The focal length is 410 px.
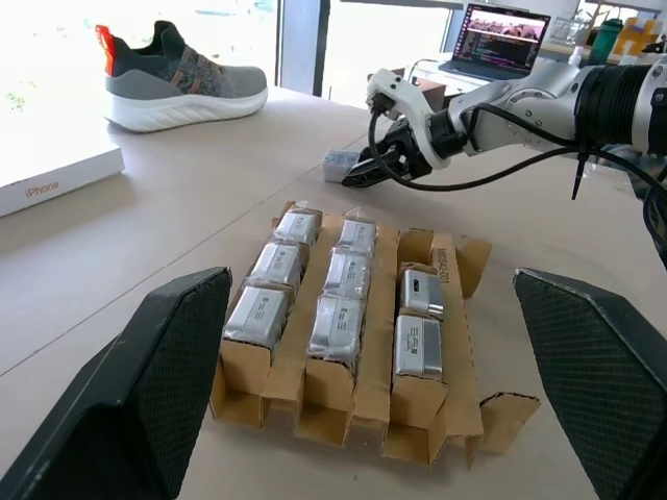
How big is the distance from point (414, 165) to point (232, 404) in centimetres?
28.8

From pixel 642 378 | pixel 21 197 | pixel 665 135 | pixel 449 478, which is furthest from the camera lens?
pixel 21 197

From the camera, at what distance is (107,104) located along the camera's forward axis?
514 millimetres

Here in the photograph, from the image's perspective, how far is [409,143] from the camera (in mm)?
396

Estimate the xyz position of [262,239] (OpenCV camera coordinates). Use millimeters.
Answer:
(-62, -13, 360)

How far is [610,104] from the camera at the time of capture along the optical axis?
283 mm

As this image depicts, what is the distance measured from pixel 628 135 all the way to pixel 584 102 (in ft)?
0.125

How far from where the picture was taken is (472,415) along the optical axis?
19.1 cm

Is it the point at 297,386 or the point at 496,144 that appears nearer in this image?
the point at 297,386

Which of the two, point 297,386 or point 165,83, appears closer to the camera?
point 297,386

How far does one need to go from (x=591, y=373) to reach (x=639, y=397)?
11mm

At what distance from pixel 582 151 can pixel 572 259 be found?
0.368ft

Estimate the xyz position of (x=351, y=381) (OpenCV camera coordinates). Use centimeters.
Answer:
(0.9, 6.1, 19.7)

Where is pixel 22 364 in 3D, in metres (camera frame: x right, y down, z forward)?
(-0.170, 0.061, 0.223)

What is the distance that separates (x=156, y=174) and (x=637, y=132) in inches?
16.93

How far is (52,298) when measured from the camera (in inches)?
10.55

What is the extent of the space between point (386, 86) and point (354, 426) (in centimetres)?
29.6

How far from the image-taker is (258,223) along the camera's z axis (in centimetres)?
37.9

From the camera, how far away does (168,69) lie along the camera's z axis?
20.40 inches

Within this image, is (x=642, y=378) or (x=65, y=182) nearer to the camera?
(x=642, y=378)

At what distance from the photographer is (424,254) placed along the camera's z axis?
315mm

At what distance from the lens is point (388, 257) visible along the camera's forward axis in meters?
0.287

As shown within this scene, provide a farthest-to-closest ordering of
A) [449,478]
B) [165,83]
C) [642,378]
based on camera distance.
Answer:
[165,83] → [449,478] → [642,378]
